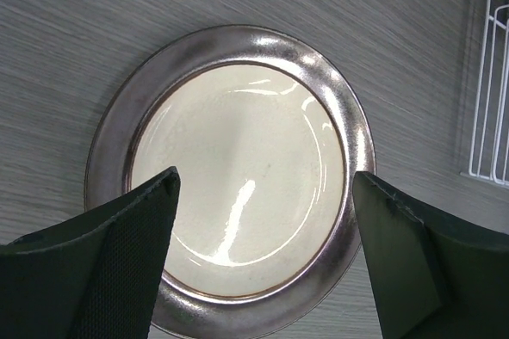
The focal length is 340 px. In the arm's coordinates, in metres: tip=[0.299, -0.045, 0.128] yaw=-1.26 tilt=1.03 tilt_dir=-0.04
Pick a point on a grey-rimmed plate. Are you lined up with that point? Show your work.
Grey-rimmed plate: pixel (186, 313)
Where the gripper would land, going straight down: (198, 168)
Offset right in the picture ≈ -0.011 m
Offset up in the picture ≈ -0.095 m
Picture right, in the arm's axes = (cos(yaw), sin(yaw)) = (cos(-1.26), sin(-1.26)) = (0.306, -0.952)
Picture up, in the arm's axes = (-sin(yaw), cos(yaw)) = (0.952, 0.306)
Move = offset right * picture right + offset up * picture up = -0.011 * (0.306, -0.952) + (-0.095) * (0.952, 0.306) = (-0.094, -0.019) m
Target = tip + move = (0.299, -0.045) + (-0.094, -0.019) = (0.205, -0.064) m
Length of the move = sqrt((-0.094)^2 + (-0.019)^2) = 0.096 m
Lined up (within 0.02 m)? 0.096 >= 0.02, so no
